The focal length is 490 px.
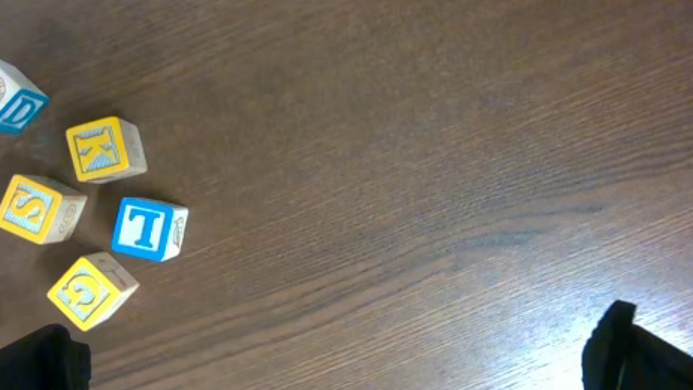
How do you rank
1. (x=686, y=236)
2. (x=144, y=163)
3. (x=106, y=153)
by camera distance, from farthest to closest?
(x=686, y=236)
(x=144, y=163)
(x=106, y=153)

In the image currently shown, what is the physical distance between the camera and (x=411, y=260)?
299 millimetres

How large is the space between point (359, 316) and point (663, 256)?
0.189m

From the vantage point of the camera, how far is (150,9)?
0.955 feet

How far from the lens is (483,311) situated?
0.301 m

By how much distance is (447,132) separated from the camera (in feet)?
0.990

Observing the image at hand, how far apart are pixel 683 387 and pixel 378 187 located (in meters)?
0.229

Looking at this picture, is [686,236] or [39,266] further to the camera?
[686,236]

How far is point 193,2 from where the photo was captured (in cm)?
29.3

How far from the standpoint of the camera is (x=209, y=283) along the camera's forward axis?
0.953 ft

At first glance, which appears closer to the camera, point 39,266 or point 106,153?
point 106,153

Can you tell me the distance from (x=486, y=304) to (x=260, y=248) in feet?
0.460

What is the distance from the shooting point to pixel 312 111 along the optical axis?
297 mm

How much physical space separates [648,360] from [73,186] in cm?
29.9

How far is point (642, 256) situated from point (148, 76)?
323 millimetres

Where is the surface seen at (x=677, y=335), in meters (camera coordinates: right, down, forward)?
(0.199, 0.085, 0.309)

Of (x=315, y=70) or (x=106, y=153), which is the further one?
(x=315, y=70)

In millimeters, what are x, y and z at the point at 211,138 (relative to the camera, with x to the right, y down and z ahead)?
(-83, -35, 292)

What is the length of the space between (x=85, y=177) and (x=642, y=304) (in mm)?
335

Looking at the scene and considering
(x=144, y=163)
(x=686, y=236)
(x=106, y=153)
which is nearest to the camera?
(x=106, y=153)

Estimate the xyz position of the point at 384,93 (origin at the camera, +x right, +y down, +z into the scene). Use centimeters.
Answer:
(2.3, -6.3, 30.0)

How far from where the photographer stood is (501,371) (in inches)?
11.87

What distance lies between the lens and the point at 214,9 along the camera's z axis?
294 mm
